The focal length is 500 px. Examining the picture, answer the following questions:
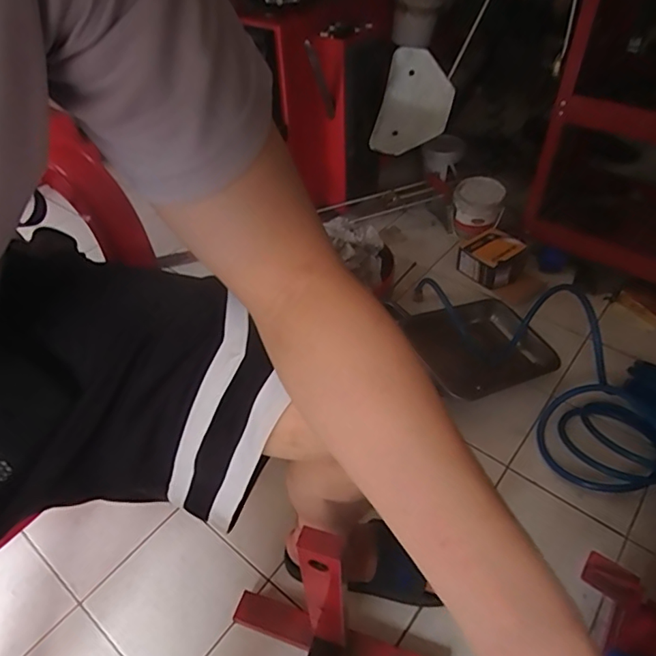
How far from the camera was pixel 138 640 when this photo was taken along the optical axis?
70.7 centimetres

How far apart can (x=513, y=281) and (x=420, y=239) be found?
0.272 m

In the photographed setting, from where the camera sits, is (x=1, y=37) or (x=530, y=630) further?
(x=530, y=630)

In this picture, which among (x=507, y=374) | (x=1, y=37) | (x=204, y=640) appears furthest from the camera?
(x=507, y=374)

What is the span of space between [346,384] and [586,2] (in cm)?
91.2

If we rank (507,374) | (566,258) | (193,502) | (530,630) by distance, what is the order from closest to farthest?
1. (530,630)
2. (193,502)
3. (507,374)
4. (566,258)

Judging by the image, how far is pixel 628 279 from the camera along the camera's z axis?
108.4 cm

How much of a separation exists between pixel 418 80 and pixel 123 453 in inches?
40.52

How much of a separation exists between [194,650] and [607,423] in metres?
0.772

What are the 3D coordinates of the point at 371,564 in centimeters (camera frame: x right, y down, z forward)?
(6.2, 33.4, 70.8)

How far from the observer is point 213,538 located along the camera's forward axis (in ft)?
2.620

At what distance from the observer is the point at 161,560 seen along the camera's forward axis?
78.3 cm

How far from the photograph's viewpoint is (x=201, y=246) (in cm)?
29.0

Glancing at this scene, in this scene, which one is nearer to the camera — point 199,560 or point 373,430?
point 373,430

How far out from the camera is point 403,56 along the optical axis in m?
1.109

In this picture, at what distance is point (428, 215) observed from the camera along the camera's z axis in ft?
4.472

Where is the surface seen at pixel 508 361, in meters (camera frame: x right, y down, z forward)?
(0.370, 0.069, 1.028)

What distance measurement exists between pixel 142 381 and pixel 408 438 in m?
0.226

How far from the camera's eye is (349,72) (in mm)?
1095

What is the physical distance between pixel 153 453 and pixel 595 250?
105.2 centimetres

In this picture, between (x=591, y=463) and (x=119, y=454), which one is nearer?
(x=119, y=454)

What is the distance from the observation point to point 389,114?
115.5cm

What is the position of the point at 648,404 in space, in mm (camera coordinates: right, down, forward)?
(516, 123, 809)
